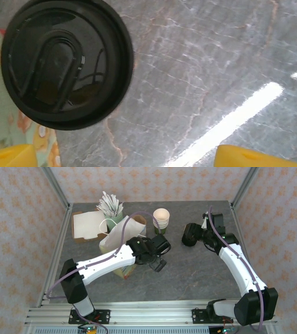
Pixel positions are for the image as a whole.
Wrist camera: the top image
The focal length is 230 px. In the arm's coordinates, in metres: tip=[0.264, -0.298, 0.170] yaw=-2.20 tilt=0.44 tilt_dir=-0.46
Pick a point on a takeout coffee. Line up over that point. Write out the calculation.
Takeout coffee: at (67, 59)
Going straight down, the gripper lands at: (138, 100)
Error right in the picture ≈ -0.036 m
Error up in the picture ≈ 0.042 m
Picture right, in the arm's axes = (cos(yaw), sin(yaw)) = (cos(-2.20), sin(-2.20)) = (-0.589, -0.808)
Picture up, in the arm's axes = (-sin(yaw), cos(yaw)) = (0.808, -0.589)
Move = error right × picture right + error up × picture up = -0.036 × (-0.589, -0.808) + 0.042 × (0.808, -0.589) = (0.055, 0.004) m
Target = tip + move = (0.264, -0.298) + (0.055, 0.004) = (0.319, -0.294) m
Distance to move = √(0.055² + 0.004²) = 0.055 m
Lined up before the move (within 0.02 m)? 0.055 ≥ 0.02, so no
